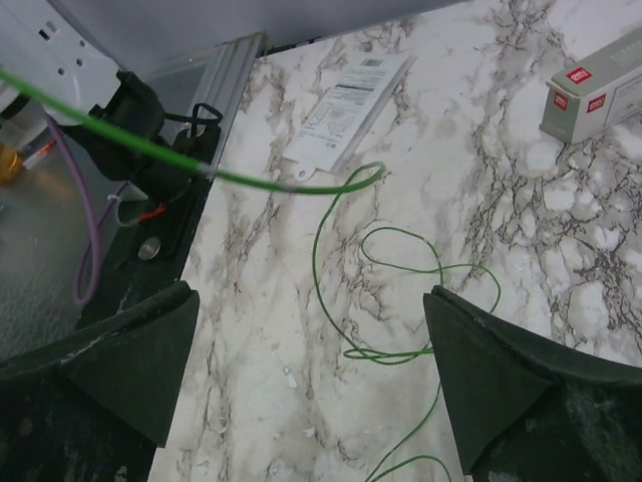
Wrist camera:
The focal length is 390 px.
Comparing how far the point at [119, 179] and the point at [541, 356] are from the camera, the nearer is the point at [541, 356].
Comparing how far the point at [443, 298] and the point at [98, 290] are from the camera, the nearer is the point at [443, 298].
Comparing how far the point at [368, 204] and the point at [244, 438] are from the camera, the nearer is the point at [244, 438].
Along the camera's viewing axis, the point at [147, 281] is 43.4 cm out.
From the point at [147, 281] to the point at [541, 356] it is 42.9 cm.
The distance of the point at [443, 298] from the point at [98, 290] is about 44.8 cm.
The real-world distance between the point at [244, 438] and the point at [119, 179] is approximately 29.5 cm.
